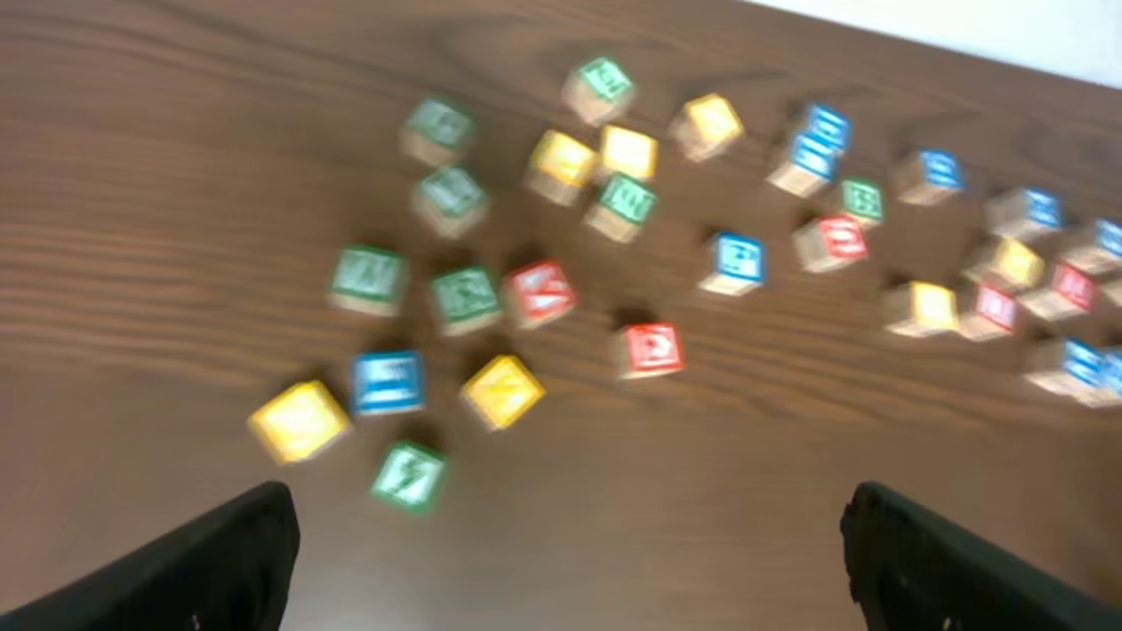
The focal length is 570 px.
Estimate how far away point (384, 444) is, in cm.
32.4
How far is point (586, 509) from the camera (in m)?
0.34
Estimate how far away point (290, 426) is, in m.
0.29
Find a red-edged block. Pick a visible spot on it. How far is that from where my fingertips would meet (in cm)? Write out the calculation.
Where the fingertips would meet: at (559, 517), depth ≈ 9.5 cm
Red-edged block: at (539, 288), depth ≈ 33.9 cm
Ahead = object depth - fingertip depth = 33.9 - 9.5 = 24.4 cm
Right of the fingertips ≈ -1.5 cm
Down from the fingertips ≈ -5.0 cm
Total distance = sqrt(ahead^2 + right^2 + down^2) = sqrt(24.4^2 + (-1.5)^2 + (-5.0)^2) = 25.0 cm
